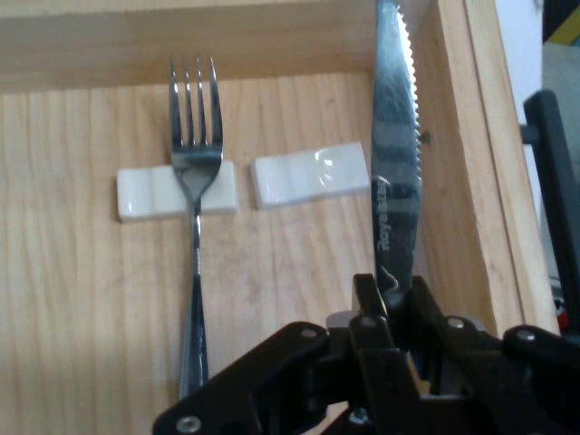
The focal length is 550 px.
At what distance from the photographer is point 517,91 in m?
0.425

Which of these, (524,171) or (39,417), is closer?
(524,171)

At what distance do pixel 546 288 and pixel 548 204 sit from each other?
0.149m

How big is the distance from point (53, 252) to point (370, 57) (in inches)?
9.60

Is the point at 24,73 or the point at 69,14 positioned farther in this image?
the point at 24,73

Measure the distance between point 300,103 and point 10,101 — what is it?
7.63 inches

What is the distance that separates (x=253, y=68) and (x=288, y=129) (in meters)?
0.047

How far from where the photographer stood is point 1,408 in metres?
0.328

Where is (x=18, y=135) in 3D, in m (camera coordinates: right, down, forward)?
(-0.179, -0.054, 0.363)

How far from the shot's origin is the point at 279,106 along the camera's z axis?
1.256 ft

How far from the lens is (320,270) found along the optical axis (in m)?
0.361

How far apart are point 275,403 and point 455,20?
0.255 m

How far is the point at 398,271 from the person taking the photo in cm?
17.2

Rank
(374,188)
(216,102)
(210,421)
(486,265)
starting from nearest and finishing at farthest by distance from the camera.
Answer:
(210,421), (374,188), (486,265), (216,102)

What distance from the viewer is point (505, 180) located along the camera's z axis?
0.287m

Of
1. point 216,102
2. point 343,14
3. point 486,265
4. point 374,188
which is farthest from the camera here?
point 216,102

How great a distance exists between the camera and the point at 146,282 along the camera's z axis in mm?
349

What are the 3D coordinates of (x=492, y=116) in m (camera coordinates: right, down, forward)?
(0.107, -0.054, 0.294)

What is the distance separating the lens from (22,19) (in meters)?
0.291

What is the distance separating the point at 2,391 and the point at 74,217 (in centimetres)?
11.3

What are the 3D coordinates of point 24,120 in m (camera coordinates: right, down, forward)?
(-0.176, -0.064, 0.366)

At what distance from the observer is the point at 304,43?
0.345 meters

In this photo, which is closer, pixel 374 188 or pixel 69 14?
pixel 374 188
